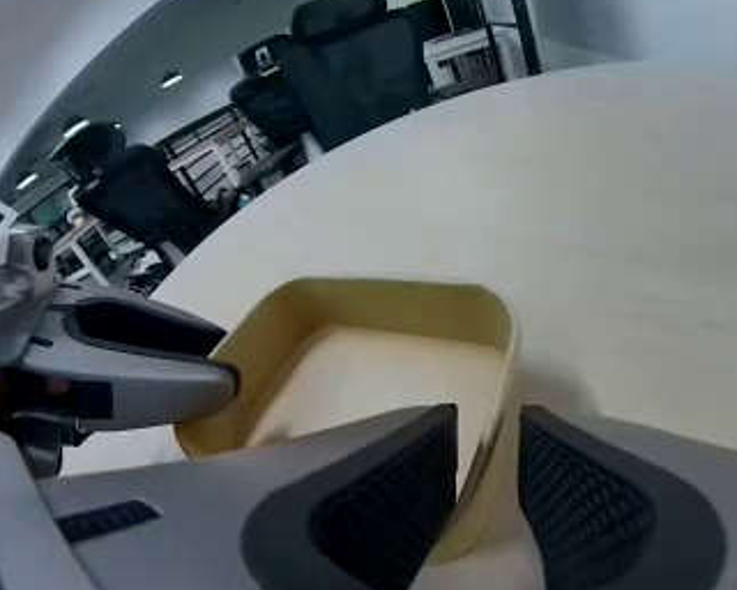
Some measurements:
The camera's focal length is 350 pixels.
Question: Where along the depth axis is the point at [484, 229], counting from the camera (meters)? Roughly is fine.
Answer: 0.27 meters

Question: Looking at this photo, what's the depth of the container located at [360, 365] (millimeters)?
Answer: 178 millimeters

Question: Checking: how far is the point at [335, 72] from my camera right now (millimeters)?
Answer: 1115 millimeters

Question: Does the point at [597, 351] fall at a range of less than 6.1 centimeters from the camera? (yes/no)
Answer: no

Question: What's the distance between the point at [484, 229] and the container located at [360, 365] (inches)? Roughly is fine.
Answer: 6 inches

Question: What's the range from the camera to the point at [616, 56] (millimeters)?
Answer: 750 millimeters

